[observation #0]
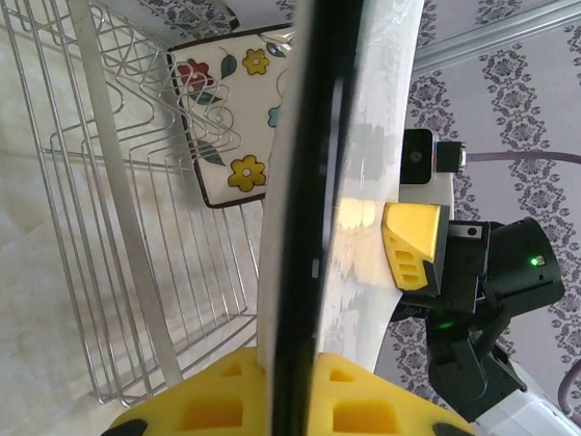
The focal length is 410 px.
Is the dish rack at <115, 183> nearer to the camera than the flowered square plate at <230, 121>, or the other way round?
The dish rack is closer to the camera.
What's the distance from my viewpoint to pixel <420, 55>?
Approximately 74.1 cm.
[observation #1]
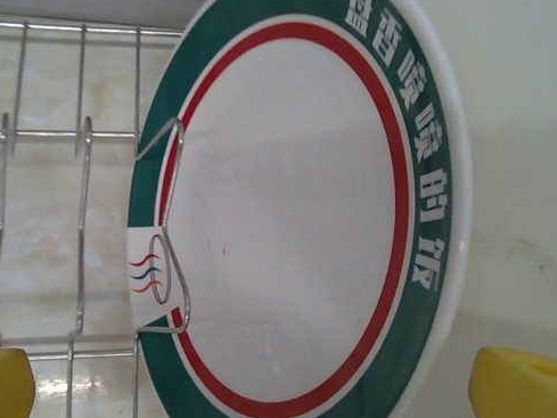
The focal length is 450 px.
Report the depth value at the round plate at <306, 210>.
Roughly 14.6 cm.
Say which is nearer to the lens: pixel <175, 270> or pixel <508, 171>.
Pixel <508, 171> is closest.
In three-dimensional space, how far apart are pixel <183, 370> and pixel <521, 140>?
Roughly 15.0 cm.
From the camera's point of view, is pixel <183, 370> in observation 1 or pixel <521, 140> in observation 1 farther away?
Pixel <183, 370> in observation 1, by depth.
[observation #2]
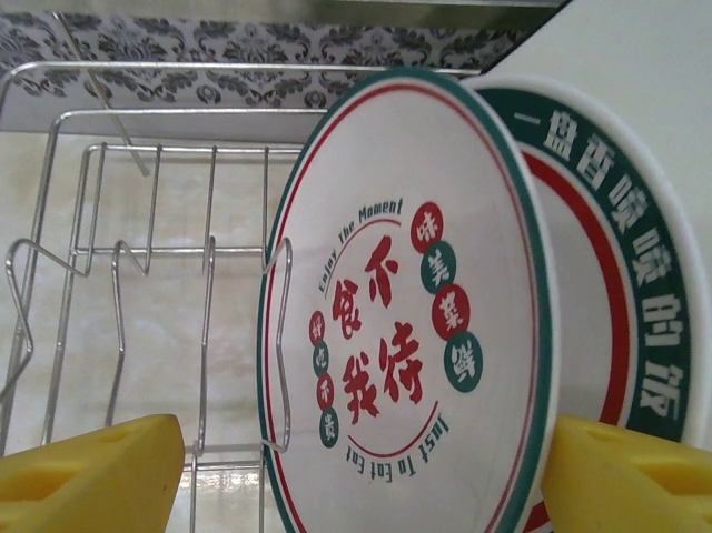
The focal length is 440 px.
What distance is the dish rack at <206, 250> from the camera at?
25.8 cm.
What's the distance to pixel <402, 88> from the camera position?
Approximately 13.6 cm.
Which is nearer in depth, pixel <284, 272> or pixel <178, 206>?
Pixel <284, 272> is closer.
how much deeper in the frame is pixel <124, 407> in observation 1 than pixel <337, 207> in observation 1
Close to 9.0 cm.
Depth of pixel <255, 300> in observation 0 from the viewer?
64.3 cm from the camera.
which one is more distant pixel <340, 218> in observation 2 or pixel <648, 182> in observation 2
The more distant is pixel <340, 218> in observation 2.
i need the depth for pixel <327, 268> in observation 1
Its depth is about 13.7 cm.
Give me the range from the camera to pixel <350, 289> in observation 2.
Estimated at 17.3 cm.
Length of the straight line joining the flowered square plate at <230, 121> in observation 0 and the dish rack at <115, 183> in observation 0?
Just about 29.1 cm.
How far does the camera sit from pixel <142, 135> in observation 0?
Pixel <142, 135> in observation 0 sits about 47.2 cm away.
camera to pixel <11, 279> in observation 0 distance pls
28.1 cm or so.
